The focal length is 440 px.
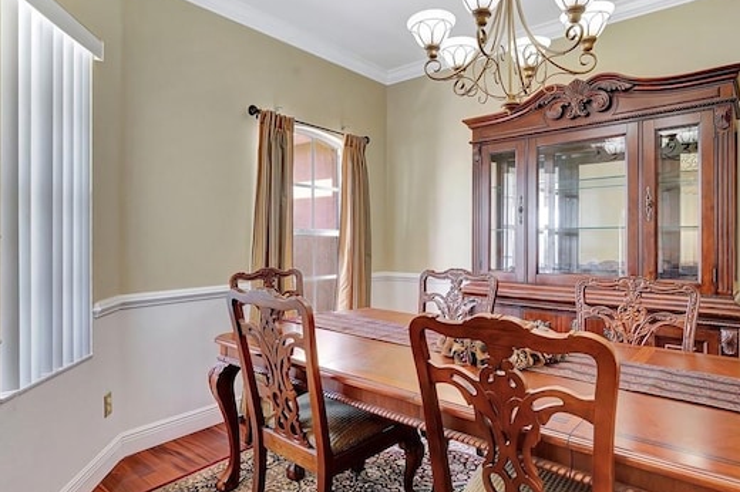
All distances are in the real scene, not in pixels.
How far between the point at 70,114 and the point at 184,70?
883mm

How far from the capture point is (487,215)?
3136 millimetres

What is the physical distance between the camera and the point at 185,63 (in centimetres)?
286

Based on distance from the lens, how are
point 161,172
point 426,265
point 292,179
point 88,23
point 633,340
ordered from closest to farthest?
point 633,340 < point 88,23 < point 161,172 < point 292,179 < point 426,265

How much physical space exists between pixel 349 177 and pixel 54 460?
266cm

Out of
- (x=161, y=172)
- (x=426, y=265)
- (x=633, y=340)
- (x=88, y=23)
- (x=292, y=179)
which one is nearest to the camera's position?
(x=633, y=340)

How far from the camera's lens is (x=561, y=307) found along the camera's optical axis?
103 inches

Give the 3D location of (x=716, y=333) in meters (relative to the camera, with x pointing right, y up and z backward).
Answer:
(1.74, -0.44, -2.11)

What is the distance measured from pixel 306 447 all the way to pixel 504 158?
233cm

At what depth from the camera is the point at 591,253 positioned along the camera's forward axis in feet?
9.01

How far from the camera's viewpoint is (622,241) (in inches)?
102

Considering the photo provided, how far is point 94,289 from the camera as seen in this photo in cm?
230

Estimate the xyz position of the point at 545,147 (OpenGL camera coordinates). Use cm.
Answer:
(117, 65, -288)

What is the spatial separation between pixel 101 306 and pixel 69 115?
92 cm

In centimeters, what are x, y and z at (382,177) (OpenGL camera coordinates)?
(13, 66, -427)

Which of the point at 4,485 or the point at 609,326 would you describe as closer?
the point at 4,485

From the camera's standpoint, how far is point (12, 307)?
1726 millimetres

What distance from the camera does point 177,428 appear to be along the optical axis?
109 inches

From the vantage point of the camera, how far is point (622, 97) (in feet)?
8.34

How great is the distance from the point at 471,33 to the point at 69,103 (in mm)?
2621

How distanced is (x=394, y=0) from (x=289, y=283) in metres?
2.04

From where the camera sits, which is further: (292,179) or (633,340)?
(292,179)
